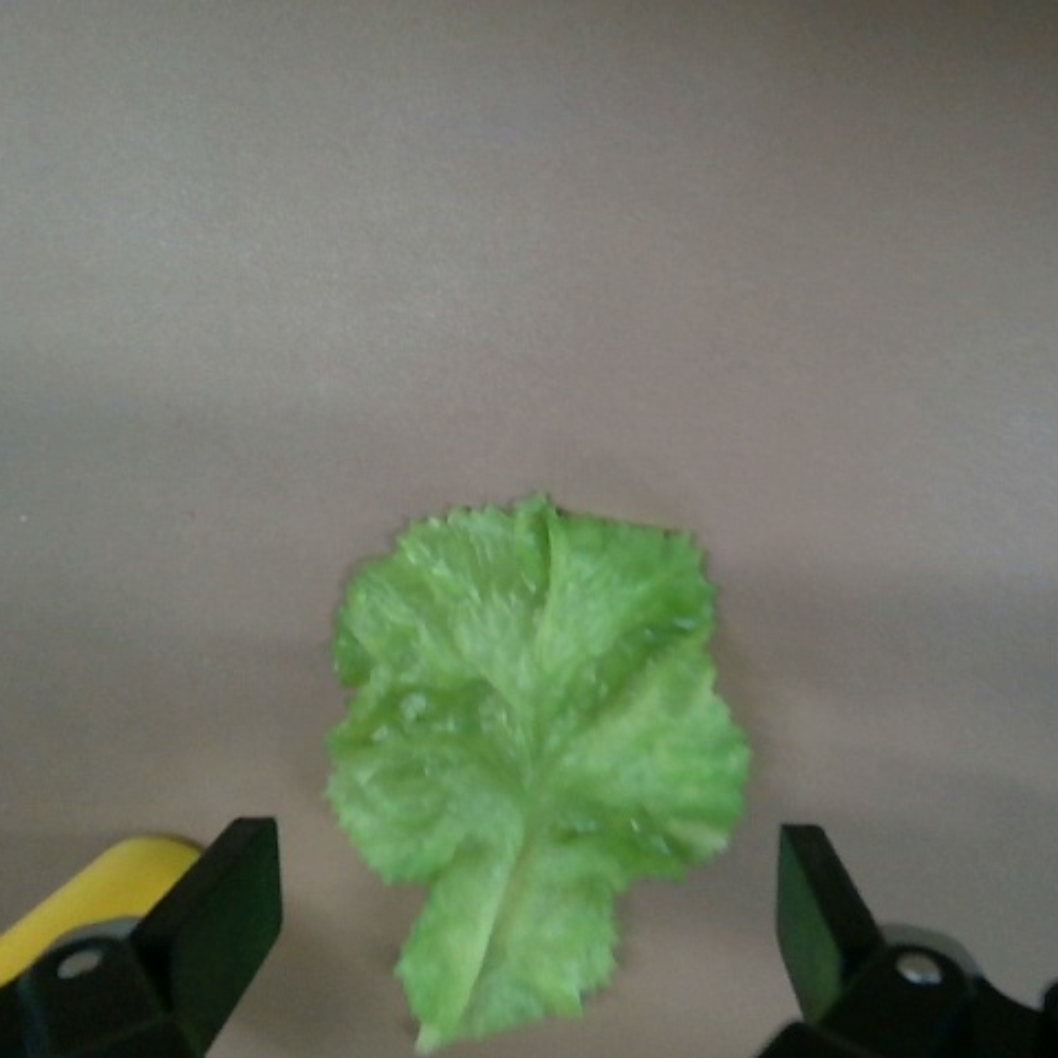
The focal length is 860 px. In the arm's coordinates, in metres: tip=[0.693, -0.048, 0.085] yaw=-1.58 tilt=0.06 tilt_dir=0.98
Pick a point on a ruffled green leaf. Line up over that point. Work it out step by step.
Ruffled green leaf: pixel (538, 761)
Going straight down, the gripper lands at: (565, 728)
Gap right in the image ≈ -0.008 m
Gap up in the image ≈ -0.009 m
Image right, in the arm's axes = (cos(yaw), sin(yaw)) = (cos(-1.58), sin(-1.58)) = (-0.009, -1.000)
Image up, in the arm's axes = (-sin(yaw), cos(yaw)) = (1.000, -0.009)
Move = gap right × image right + gap up × image up = -0.008 × (-0.009, -1.000) + (-0.009) × (1.000, -0.009) = (-0.009, 0.008) m
Target = tip + move = (0.693, -0.048) + (-0.009, 0.008) = (0.684, -0.040) m
Distance to move = √((-0.009)² + 0.008²) = 0.012 m
Lined up before moving (within 0.02 m)? 0.012 < 0.02, so yes
